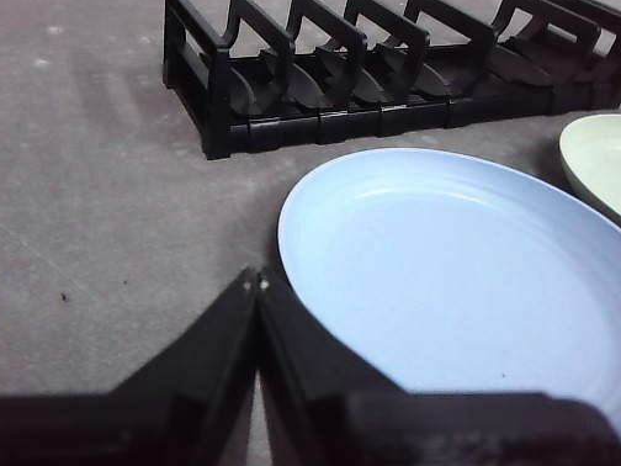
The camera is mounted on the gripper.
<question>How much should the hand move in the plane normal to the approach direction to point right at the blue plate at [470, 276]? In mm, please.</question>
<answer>right by 114 mm / down by 84 mm</answer>
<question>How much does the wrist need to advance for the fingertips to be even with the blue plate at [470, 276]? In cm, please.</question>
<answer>roughly 15 cm</answer>
